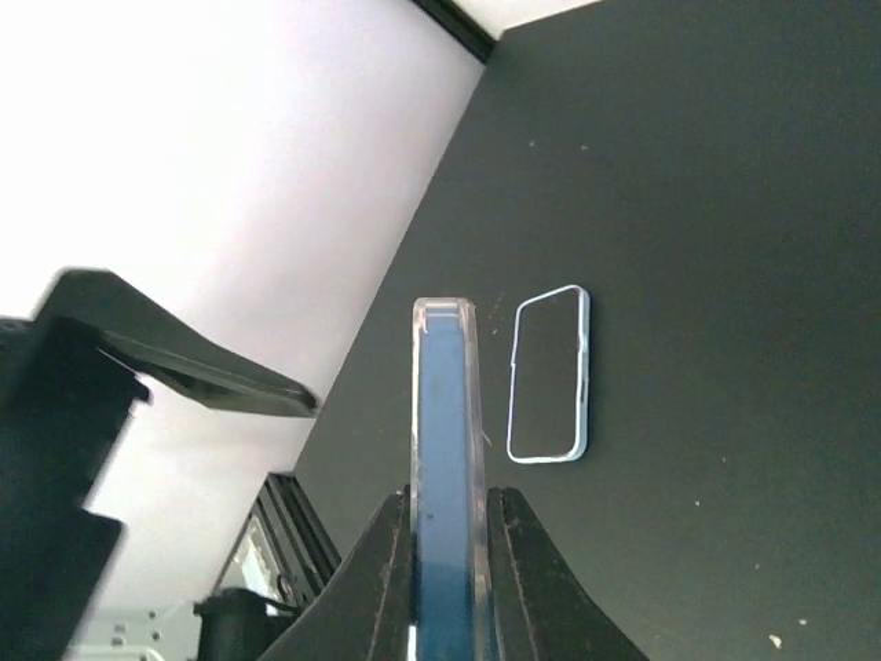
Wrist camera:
Input: What would the phone seen at 552,322 measure tip to tip? Give it in mm. Leave out the unit.
Output: 153
Input: Depth of the phone seen at 552,322 from the viewer? Give it in mm. Leave out the unit.
Output: 475
